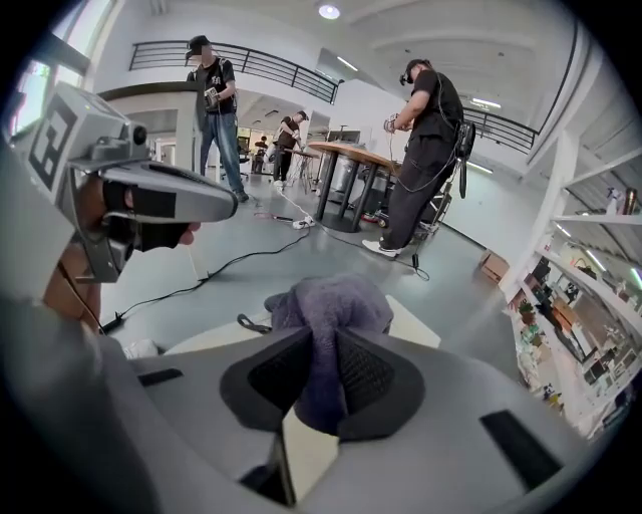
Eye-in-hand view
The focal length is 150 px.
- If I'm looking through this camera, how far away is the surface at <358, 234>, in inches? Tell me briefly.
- The z-distance from the camera to the surface at <358, 234> is 61.8 in.
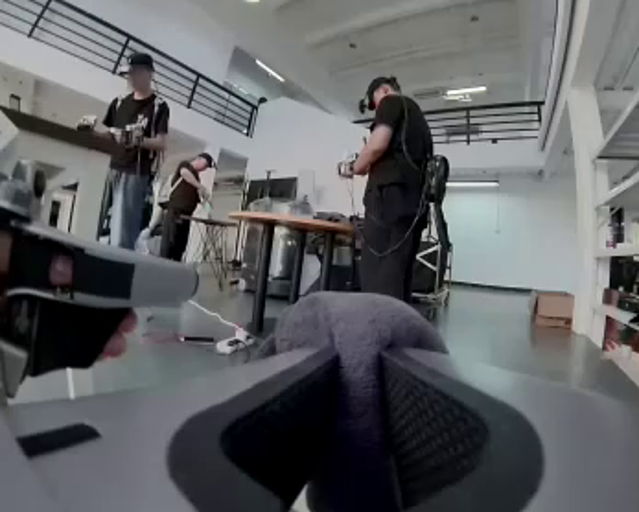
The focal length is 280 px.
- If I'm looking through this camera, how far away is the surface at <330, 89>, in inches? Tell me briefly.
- The z-distance from the camera to the surface at <330, 89> is 283.1 in.
